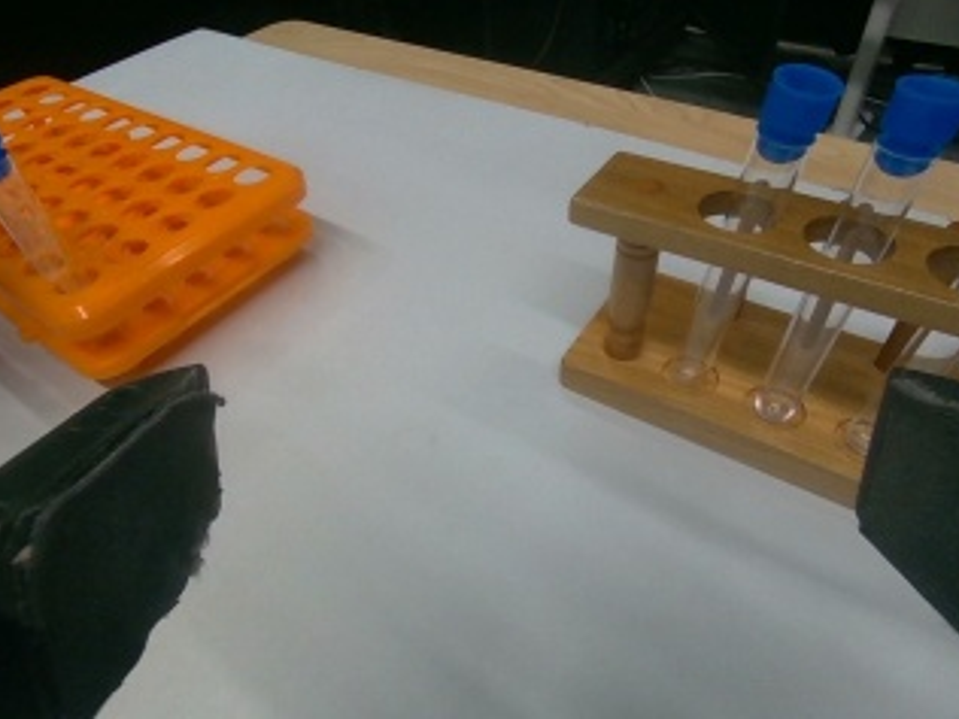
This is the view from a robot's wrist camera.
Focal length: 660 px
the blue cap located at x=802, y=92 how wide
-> 15mm
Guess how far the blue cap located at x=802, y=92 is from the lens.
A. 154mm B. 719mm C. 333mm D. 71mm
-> A
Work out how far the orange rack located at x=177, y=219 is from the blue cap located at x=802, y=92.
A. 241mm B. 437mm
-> A
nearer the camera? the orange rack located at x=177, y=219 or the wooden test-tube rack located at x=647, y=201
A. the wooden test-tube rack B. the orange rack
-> A
